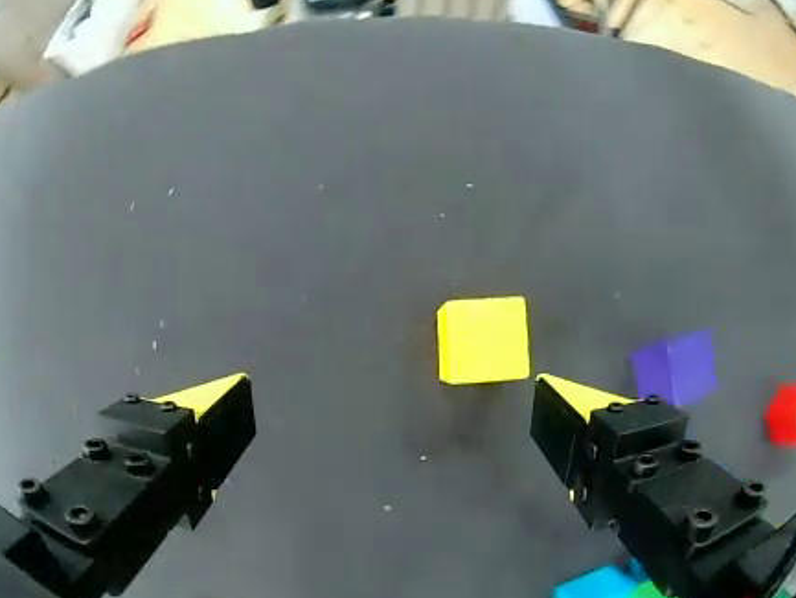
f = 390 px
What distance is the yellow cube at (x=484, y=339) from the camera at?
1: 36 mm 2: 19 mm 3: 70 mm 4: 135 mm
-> 4: 135 mm
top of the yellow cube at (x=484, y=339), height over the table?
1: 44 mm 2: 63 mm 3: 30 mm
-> 3: 30 mm
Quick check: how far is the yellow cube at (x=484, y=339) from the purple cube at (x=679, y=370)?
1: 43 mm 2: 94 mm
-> 2: 94 mm
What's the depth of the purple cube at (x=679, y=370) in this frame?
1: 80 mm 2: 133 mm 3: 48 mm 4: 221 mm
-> 2: 133 mm
